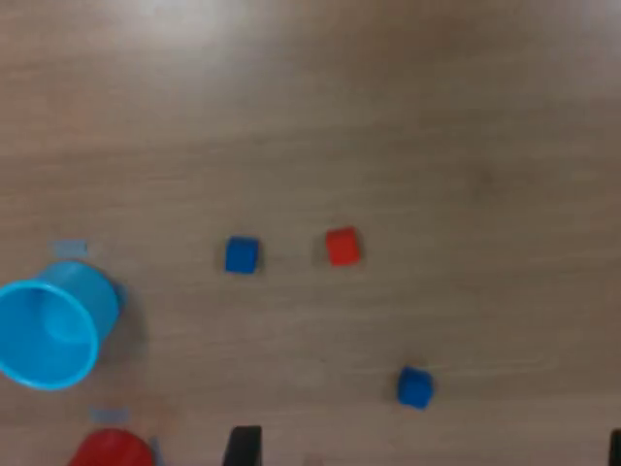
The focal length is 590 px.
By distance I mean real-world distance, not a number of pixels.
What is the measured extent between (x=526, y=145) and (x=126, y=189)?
0.35 metres

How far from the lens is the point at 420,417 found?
58.5 cm

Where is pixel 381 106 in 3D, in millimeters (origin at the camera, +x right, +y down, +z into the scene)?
(61, -108, 499)

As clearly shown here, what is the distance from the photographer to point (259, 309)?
559 millimetres

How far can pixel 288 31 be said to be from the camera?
48.6 centimetres

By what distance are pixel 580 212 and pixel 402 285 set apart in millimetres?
166

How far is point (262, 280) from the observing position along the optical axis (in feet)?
1.81

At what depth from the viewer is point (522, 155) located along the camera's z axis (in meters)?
0.51

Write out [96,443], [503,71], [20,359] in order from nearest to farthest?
[503,71], [20,359], [96,443]

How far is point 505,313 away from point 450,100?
0.20 metres

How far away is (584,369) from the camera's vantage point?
1.840 feet

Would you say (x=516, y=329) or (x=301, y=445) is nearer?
(x=516, y=329)

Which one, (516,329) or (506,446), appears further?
(506,446)

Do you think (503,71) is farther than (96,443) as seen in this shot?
No

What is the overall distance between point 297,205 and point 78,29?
23.2 centimetres

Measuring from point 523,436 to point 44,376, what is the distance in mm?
449

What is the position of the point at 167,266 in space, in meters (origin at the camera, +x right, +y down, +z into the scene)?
(-0.132, 0.029, 0.551)

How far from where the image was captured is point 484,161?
1.668ft

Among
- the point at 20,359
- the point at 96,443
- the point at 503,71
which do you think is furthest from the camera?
the point at 96,443

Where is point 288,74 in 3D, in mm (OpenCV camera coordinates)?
(-17, -134, 495)

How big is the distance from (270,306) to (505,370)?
23.0cm

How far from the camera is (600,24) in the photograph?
1.549ft

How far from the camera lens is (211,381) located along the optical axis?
1.915ft
